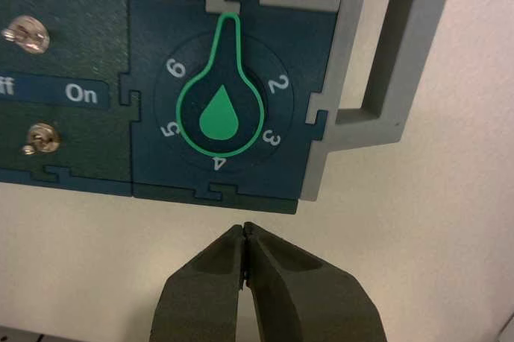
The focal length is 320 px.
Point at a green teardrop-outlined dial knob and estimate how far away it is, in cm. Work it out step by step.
Pixel: (219, 100)
Opposite edges: (177, 99), (249, 79)
Span in pixels = sqrt((249 - 177)^2 + (99 - 79)^2) = 75 px
Real span ≈ 3.4 cm
Distance from the camera = focal length * real span / span in pixels = 320 * 3.4 / 75 = 14.5 cm
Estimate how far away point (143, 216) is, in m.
0.302
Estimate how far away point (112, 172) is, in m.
0.186
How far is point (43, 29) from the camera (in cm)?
15.4
